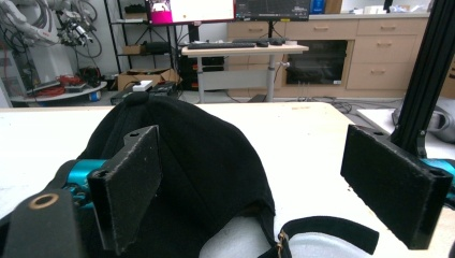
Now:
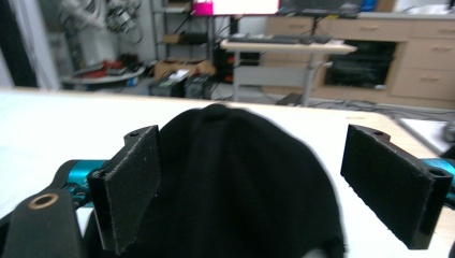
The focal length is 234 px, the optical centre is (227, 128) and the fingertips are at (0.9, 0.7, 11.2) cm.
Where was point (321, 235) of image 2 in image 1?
[246, 200]
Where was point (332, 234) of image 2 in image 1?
[255, 198]
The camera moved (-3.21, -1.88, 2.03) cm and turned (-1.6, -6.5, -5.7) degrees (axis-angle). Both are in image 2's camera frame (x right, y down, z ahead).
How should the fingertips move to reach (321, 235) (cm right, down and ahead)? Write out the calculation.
Match in image 1: (246, 200)
Lens distortion: small
Without the rotation = (246, 200) rotated by (1.6, 6.5, 5.7) degrees = (266, 197)
Shift in x = 266 - 321 = -55 px
Pixels from centre = 266 - 227 = 39 px
Depth = (focal length * move right - pixels from centre * move ahead) / shift = (234 * (-3.21) - 39 * 2.03) / (-55) = (-751.14 - 79.17) / (-55) = -830.31 / (-55) = 15.1 cm
Right of the camera = (x - centre x) * depth / focal length = (321 - 227) * 15.1 / 234 = 6.1 cm
Down from the camera = (y - centre y) * depth / focal length = (235 - 128) * 15.1 / 234 = 6.9 cm
From the fingertips = (right, down, depth) - fingertips = (6.1, 6.9, 15.1) - (0.9, 0.7, 11.2) = (5.2, 6.2, 3.9) cm
Is that point where the fingertips would close? no
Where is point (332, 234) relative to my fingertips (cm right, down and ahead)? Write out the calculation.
Match in image 1: (255, 198)
Lens distortion: small
Without the rotation = (255, 198) rotated by (1.6, 6.5, 5.7) degrees = (275, 196)
Shift in x = 275 - 332 = -57 px
Pixels from centre = 275 - 227 = 48 px
Depth = (focal length * move right - pixels from centre * move ahead) / shift = (234 * (-3.21) - 48 * 2.03) / (-57) = (-751.14 - 97.44) / (-57) = -848.58 / (-57) = 14.9 cm
Right of the camera = (x - centre x) * depth / focal length = (332 - 227) * 14.9 / 234 = 6.7 cm
Down from the camera = (y - centre y) * depth / focal length = (234 - 128) * 14.9 / 234 = 6.7 cm
From the fingertips = (right, down, depth) - fingertips = (6.7, 6.7, 14.9) - (0.9, 0.7, 11.2) = (5.8, 6.0, 3.7) cm
Is that point where the fingertips would close? no
